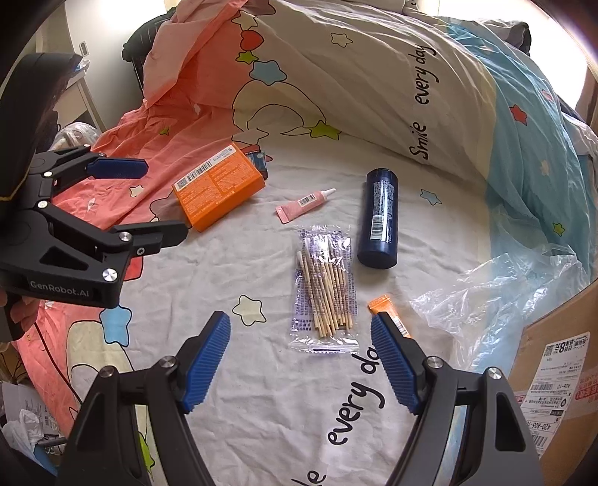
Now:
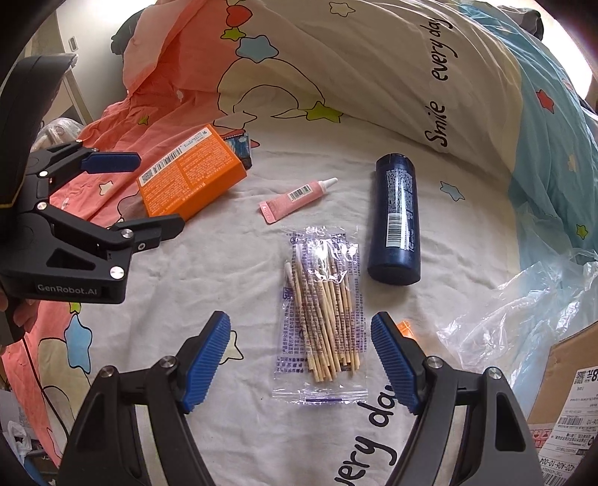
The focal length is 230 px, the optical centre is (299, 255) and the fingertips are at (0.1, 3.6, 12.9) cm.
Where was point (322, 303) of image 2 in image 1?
[324, 279]
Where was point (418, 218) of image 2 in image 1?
[397, 219]
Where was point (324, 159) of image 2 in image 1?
[326, 172]
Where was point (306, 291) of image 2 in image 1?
[313, 271]
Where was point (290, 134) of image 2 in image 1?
[298, 150]
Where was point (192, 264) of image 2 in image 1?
[224, 253]
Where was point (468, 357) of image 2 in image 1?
[434, 320]
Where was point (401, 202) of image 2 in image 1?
[384, 207]
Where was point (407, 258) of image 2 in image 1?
[386, 247]
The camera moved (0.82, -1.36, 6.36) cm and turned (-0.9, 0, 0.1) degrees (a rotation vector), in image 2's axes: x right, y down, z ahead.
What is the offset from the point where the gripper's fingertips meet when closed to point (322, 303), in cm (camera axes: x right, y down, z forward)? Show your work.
Match in image 1: (324, 279)
Lens distortion: small
With the camera's turn undone = (324, 279) rotated by (0.9, 0, -0.1) degrees = (324, 275)
Parallax in y = 275 - 303 = -28 px
Pixels from centre = 275 - 255 = 20 px
Depth = (focal length * move down - pixels from centre * move ahead) / parallax = (230 * (-1.36) - 20 * 6.36) / (-28) = (-312.8 - 127.2) / (-28) = -440 / (-28) = 15.7 cm
Right of the camera = (x - centre x) * depth / focal length = (322 - 299) * 15.7 / 230 = 1.6 cm
Down from the camera = (y - centre y) * depth / focal length = (303 - 255) * 15.7 / 230 = 3.3 cm
Offset = (right, down, depth) - fingertips = (1.6, 3.3, 15.7) - (0.1, 3.6, 12.9) = (1.5, -0.3, 2.8) cm
Between the fingers? no
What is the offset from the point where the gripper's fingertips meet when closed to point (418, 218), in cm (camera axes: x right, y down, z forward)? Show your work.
Match in image 1: (397, 219)
Lens distortion: too large to triangulate
Depth ~ 17.4 cm
Right of the camera ~ 10.1 cm
Down from the camera ~ -3.1 cm
Offset = (right, down, depth) - fingertips = (10.1, -3.1, 17.4) - (0.1, 3.6, 12.9) = (10.0, -6.7, 4.5) cm
Between the fingers? no
